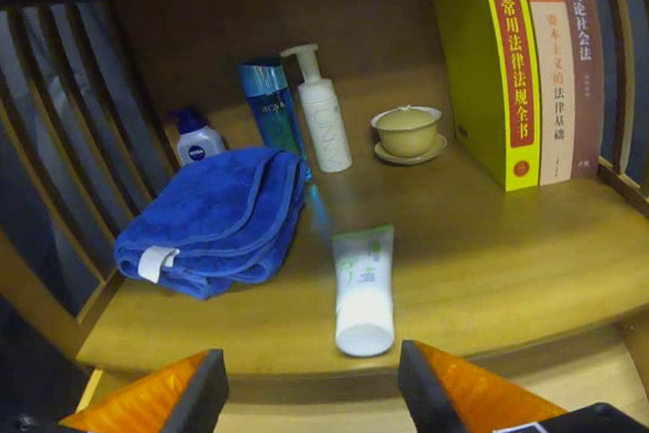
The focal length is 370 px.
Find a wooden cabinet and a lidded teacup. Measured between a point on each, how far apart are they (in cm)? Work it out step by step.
Wooden cabinet: at (369, 44), depth ≈ 41.4 cm
Lidded teacup: at (408, 131), depth ≈ 39.5 cm
Gap across the image ≈ 13.7 cm
Depth gap = 41.4 − 39.5 = 1.9 cm
Total distance = √(gap across the image² + depth gap²) = √(13.7² + 1.9²) = 13.8 cm
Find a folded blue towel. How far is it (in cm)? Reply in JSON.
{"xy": [215, 223], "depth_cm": 31.3}
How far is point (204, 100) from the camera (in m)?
0.471
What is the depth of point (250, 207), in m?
0.316
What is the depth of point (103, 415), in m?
0.077
